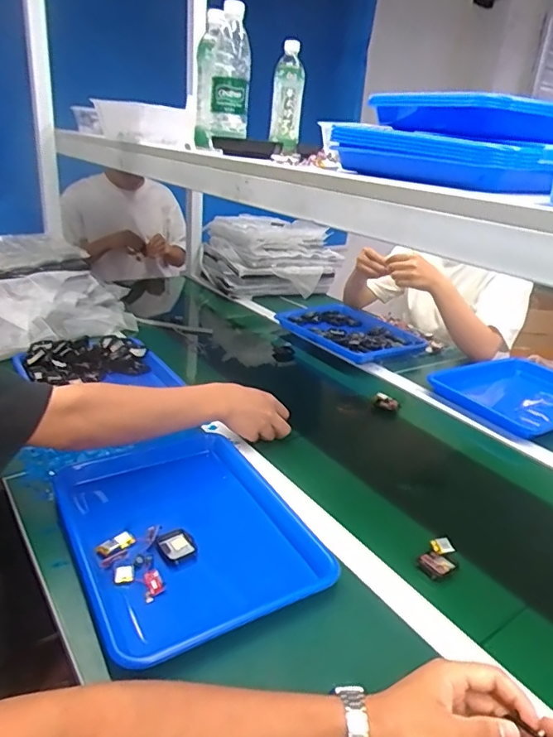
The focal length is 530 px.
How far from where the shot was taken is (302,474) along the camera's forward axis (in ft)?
2.55

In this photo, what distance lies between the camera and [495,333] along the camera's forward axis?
1166mm

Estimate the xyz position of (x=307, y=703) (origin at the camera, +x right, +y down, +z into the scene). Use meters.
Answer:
(0.024, 0.257, 0.403)

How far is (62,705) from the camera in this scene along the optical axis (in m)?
0.37

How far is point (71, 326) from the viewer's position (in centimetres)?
113.1

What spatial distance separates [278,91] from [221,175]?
43.3cm

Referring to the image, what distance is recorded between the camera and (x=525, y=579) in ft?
2.99

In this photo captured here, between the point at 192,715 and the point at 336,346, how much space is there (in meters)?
0.87

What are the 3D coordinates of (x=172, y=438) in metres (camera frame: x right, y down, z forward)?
(-0.155, 0.104, 0.784)

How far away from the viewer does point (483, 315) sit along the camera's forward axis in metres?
1.24

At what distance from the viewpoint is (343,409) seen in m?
1.27

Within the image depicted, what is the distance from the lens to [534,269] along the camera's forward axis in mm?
420

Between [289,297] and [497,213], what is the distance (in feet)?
3.73

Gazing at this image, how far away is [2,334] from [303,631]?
2.573ft

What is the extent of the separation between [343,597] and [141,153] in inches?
31.67

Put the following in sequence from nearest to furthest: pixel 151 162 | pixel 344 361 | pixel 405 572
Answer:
pixel 405 572
pixel 151 162
pixel 344 361

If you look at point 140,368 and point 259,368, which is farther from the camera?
point 259,368

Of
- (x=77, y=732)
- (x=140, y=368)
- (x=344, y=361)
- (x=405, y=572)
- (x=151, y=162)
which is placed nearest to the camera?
(x=77, y=732)

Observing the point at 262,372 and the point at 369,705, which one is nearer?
the point at 369,705

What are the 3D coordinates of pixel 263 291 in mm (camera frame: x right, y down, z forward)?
(-37, -223, 1512)

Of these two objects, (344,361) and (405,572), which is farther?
(344,361)

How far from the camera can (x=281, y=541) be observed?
61.3 cm

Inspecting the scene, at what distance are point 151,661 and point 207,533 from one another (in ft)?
0.62
